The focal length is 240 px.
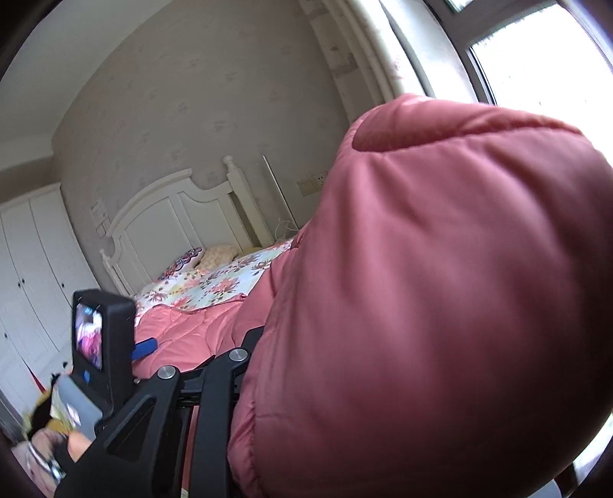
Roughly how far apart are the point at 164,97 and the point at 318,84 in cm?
98.2

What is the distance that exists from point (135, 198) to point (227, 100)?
90.4 cm

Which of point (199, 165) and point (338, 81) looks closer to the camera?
point (338, 81)

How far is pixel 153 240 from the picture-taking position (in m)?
1.390

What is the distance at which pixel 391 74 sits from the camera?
45.8 centimetres

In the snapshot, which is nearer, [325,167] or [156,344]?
[156,344]

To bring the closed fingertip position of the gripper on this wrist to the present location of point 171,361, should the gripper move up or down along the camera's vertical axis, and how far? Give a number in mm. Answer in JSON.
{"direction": "down", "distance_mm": 79}

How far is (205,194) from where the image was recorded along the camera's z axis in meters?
1.257

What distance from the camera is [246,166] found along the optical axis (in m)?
1.214

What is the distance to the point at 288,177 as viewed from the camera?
1228 millimetres

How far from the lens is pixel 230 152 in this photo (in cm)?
119.0

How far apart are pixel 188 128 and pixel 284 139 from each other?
23.76 inches

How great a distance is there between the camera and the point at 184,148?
3.898 ft

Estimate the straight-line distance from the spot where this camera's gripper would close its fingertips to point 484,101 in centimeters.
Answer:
102.4

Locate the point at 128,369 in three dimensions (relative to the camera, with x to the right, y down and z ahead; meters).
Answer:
(-0.134, 0.086, 0.127)

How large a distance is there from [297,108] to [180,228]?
991 mm

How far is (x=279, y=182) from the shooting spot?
124.1 cm

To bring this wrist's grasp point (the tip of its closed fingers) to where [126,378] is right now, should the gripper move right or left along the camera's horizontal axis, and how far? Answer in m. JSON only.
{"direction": "left", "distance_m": 0.137}

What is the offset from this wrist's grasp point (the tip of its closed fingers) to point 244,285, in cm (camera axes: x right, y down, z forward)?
(-13.6, 2.8, 37.1)

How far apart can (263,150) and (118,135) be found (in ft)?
3.868

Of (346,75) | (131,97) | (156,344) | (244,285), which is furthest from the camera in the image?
(131,97)

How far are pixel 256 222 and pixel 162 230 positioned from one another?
2.202ft

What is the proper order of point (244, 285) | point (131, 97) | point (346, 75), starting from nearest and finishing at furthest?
point (244, 285), point (346, 75), point (131, 97)

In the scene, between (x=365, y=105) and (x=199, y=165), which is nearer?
(x=365, y=105)

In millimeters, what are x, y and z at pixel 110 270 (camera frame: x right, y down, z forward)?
(-1653, 118, 1503)

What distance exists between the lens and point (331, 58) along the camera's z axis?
799 mm

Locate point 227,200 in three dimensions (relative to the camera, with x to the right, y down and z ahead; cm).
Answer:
(-44.6, -31.5, 126.3)
